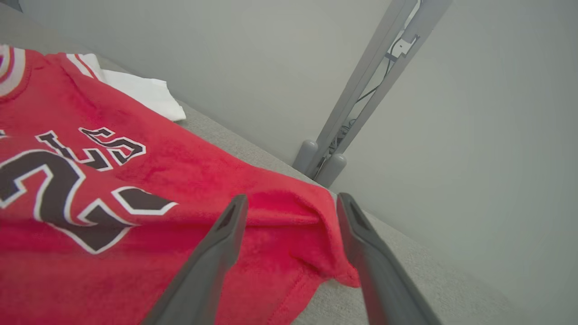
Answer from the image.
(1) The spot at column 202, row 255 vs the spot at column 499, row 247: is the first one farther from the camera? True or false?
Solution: False
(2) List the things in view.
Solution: Red jersey, white cloth or paper, grey surface, metal frame, gripper fingers
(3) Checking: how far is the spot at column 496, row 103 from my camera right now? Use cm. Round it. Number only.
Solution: 35
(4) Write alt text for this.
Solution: A red jersey with black and white lettering lies on a grey surface in front of gripper fingers.
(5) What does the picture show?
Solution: A gripper's two dark fingers point towards a red jersey spread on a grey surface, with a white item beside it and a metal frame against a plain pale background.
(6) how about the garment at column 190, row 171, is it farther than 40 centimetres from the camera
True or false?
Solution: False
